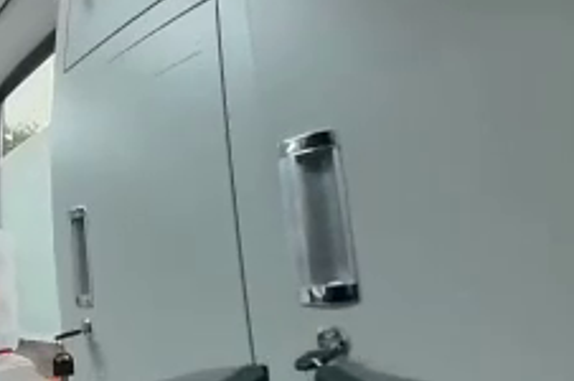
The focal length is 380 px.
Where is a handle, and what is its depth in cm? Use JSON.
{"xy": [318, 217], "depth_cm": 24.0}
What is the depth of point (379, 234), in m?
0.218
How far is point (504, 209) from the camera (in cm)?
18.3
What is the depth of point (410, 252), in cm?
20.8
